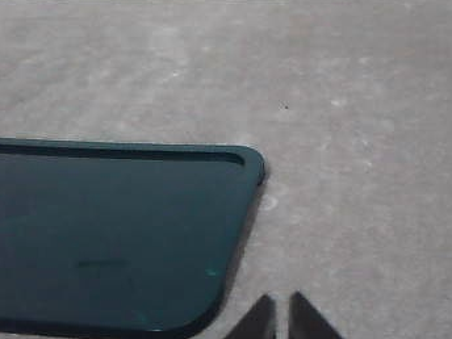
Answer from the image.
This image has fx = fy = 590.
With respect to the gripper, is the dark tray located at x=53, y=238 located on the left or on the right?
left
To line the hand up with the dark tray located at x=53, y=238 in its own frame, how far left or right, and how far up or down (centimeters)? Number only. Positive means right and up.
[-12.7, -8.4]
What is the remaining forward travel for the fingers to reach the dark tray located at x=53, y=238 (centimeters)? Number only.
19.4
